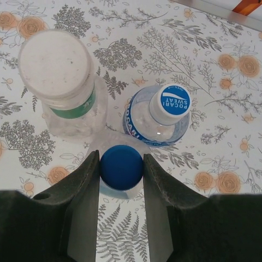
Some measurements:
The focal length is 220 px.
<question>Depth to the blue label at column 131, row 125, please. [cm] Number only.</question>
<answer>20.9</answer>
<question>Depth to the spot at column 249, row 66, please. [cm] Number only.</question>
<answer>37.0</answer>
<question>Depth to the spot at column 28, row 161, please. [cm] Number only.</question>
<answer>29.9</answer>
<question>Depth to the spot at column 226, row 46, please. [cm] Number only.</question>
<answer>37.0</answer>
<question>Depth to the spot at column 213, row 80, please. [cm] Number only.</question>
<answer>35.7</answer>
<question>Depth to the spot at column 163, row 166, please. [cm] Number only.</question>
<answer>32.5</answer>
